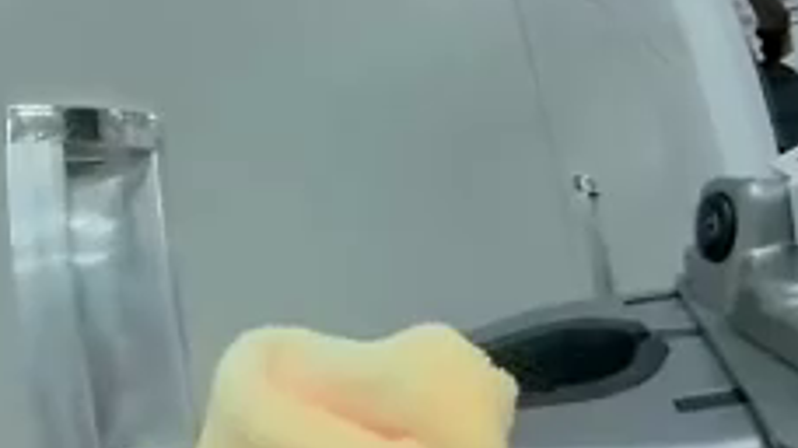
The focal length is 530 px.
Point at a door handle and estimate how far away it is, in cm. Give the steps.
Position in the image: (99, 309)
Opposite edges: (14, 305), (174, 285)
Apparent size = sqrt((174 - 14)**2 + (305 - 285)**2) = 161 px
Real size ~ 4.2 cm
Distance = focal length * real size / apparent size = 530 * 4.2 / 161 = 13.8 cm
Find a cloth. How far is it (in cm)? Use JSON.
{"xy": [344, 442], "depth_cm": 8.0}
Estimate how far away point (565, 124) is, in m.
0.323
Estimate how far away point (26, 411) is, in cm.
11.4
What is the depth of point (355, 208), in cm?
19.3
